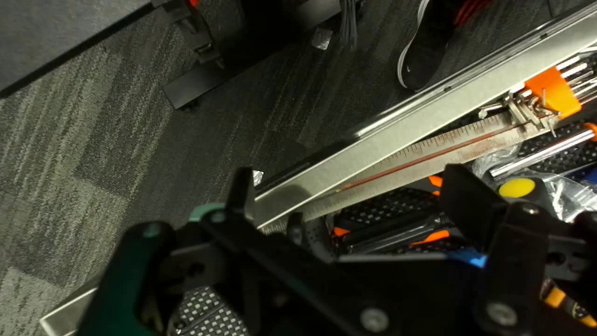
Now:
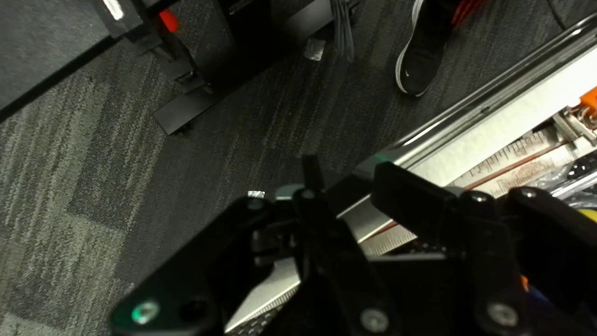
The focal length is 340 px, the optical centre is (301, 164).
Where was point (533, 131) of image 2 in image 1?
[490, 114]
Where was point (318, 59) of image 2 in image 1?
[324, 48]
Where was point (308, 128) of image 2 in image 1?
[309, 114]
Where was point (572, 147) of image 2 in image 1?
[522, 130]
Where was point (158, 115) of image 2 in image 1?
[167, 89]
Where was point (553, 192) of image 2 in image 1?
[504, 167]
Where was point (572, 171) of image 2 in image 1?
[522, 152]
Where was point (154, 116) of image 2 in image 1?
[163, 90]
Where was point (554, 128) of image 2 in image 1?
[509, 113]
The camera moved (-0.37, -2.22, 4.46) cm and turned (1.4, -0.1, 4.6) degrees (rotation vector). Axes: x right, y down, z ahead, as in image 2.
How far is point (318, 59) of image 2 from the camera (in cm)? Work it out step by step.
In image 1: (324, 48)
Lens distortion: small
Without the rotation = (324, 48) rotated by (-1.4, 0.1, -4.6) degrees = (315, 56)
Parallax in x = 315 − 318 = -3 px, too small to triangulate
Depth ≈ 93.9 cm
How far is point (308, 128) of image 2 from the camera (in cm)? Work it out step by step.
In image 1: (309, 114)
Lens distortion: small
Without the rotation = (309, 114) rotated by (-1.4, 0.1, -4.6) degrees = (306, 122)
Parallax in y = 122 − 128 = -6 px, too small to triangulate
Depth ≈ 94.8 cm
